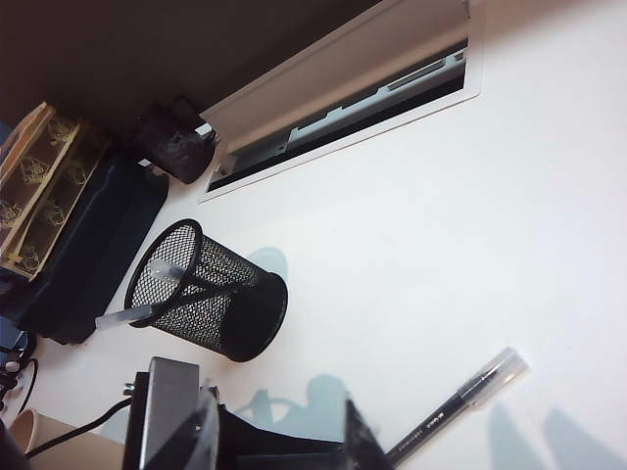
In the wrist-mounted camera's picture, how far above or below the tool's aim does the beige paper cup appear (inches)? Roughly is fine.

11 inches down

Need the left-right offset of the beige paper cup wrt the fingertips. In inches, please. Roughly is fine.

8 inches to the left

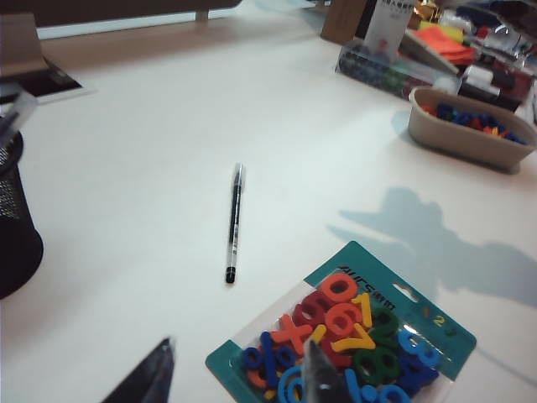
Need the left-right offset of the pen container @ (21, 243) wrt the fingertips. In inches, please. Roughly is fine.

7 inches to the left

